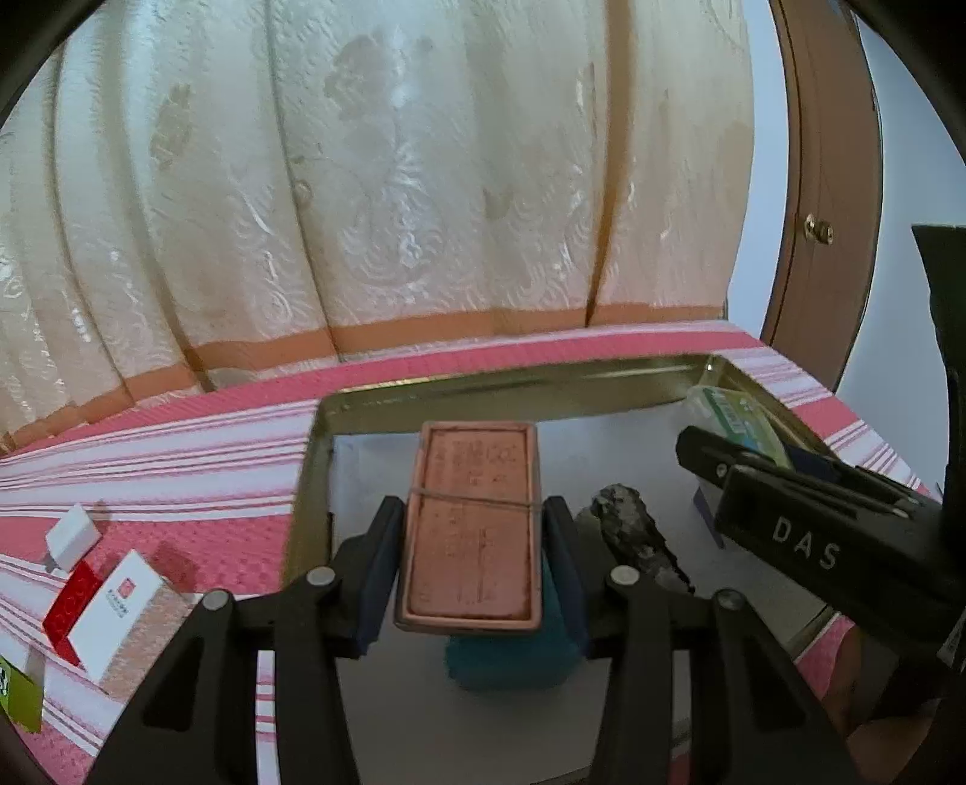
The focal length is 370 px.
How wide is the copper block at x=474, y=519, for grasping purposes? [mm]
Just about 40 millimetres.
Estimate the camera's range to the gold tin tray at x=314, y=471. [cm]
About 16.2 centimetres from the camera.
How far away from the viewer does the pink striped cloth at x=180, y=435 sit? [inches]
The camera is 9.6 inches from the pink striped cloth at x=180, y=435.
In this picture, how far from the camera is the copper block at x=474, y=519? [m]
The copper block at x=474, y=519 sits about 0.107 metres away.
